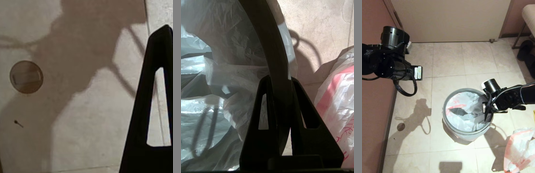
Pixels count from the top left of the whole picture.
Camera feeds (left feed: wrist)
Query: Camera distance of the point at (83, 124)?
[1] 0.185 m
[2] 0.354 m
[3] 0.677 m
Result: 3
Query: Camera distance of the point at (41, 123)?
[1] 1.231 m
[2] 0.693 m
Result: 2
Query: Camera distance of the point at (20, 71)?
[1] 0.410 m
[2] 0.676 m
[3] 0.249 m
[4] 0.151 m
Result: 2
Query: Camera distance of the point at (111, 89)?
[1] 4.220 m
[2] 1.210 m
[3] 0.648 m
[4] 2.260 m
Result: 3
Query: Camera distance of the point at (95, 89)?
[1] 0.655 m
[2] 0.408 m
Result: 1
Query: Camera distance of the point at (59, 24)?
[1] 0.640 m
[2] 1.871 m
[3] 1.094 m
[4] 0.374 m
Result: 1
